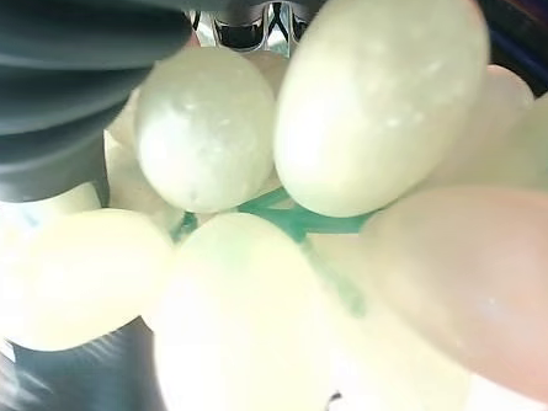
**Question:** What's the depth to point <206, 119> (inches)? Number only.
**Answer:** 2.6

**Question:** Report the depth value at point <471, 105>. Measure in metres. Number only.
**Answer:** 0.055

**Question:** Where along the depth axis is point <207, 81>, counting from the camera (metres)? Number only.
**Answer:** 0.066

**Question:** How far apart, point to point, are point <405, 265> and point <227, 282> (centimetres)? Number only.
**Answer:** 3.1

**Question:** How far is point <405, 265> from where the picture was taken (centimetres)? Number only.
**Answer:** 6.4

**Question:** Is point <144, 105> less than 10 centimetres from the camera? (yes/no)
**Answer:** Yes.

